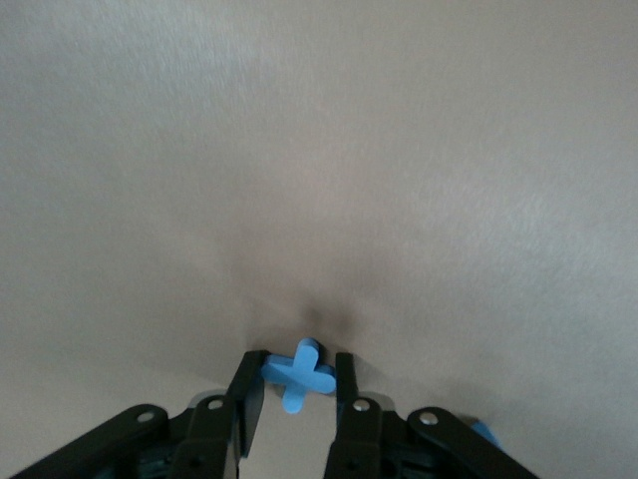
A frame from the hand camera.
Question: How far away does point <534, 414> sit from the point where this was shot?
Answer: about 16.0 centimeters

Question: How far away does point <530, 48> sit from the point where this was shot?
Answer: about 13.3 centimeters

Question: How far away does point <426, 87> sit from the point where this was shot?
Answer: about 13.6 centimeters

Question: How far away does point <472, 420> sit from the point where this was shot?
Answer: about 16.1 centimeters

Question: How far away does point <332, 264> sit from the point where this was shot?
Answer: about 14.9 centimeters

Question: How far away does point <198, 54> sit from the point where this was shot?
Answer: about 13.5 centimeters

